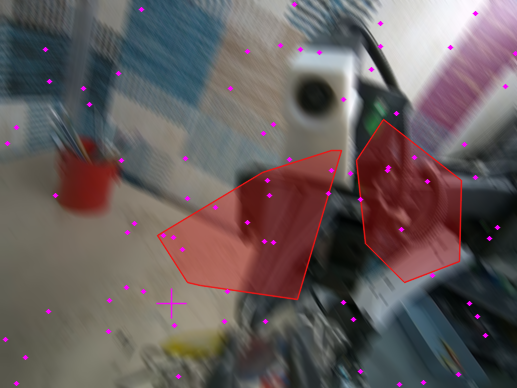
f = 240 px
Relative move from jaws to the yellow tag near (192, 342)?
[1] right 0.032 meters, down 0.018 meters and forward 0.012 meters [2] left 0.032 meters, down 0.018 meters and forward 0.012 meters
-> [2]
